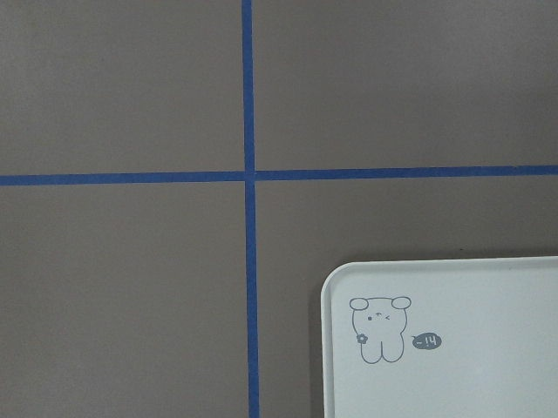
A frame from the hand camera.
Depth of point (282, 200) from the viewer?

15.7 inches

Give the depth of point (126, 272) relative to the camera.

15.4 inches

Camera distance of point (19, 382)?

15.1 inches

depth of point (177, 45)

16.0 inches

